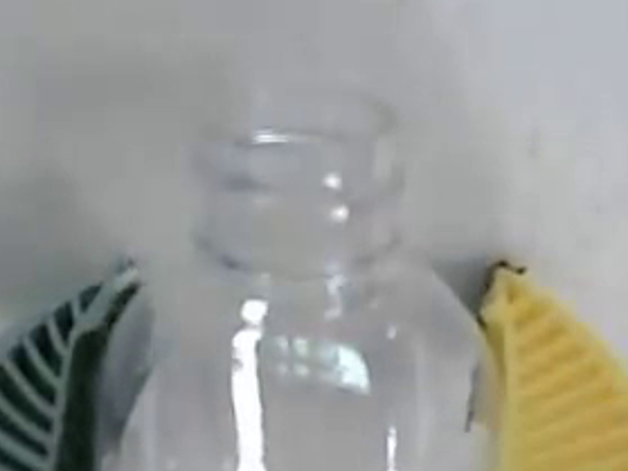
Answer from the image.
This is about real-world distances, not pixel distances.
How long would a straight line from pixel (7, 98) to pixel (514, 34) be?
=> Around 0.066 m.
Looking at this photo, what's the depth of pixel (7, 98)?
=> Around 0.130 m.
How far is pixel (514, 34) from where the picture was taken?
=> Around 0.130 m.
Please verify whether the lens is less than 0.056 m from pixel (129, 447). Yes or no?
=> No.
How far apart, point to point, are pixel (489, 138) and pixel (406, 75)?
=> Around 0.015 m.
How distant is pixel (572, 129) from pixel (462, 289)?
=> Around 0.028 m.
